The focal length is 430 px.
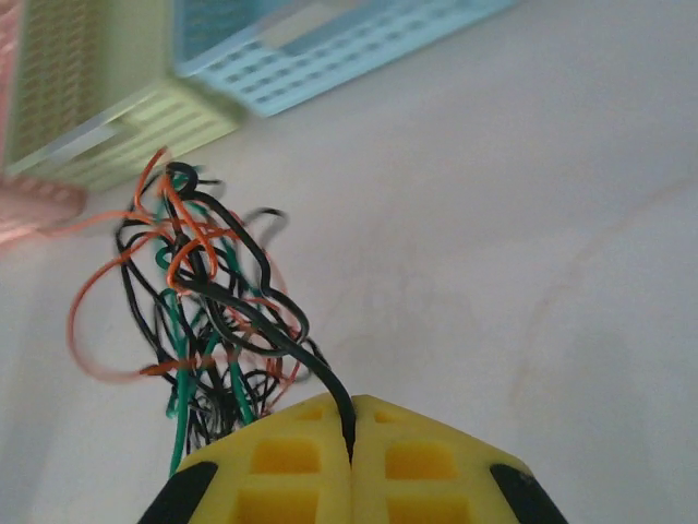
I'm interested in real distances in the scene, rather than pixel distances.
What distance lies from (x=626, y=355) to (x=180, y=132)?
33.0 cm

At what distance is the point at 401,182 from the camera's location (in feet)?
0.880

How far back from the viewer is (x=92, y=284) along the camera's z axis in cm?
40.7

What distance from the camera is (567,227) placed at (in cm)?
21.8

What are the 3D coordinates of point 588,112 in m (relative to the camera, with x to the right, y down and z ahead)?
(0.127, -0.078, 0.223)

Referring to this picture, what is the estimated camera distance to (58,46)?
429 millimetres

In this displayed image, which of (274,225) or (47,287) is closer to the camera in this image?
(274,225)

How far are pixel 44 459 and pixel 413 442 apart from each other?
464 millimetres

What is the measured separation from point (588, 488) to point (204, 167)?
0.337 metres

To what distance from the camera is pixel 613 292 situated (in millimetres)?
203

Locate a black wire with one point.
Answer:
(292,336)

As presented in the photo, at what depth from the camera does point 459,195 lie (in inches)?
9.78

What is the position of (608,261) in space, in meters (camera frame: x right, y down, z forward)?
(0.127, 0.000, 0.206)

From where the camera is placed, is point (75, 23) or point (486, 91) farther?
point (75, 23)

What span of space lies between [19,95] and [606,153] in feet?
1.561

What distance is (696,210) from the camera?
0.193 metres

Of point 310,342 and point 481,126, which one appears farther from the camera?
point 310,342

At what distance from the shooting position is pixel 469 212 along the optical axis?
0.244 meters
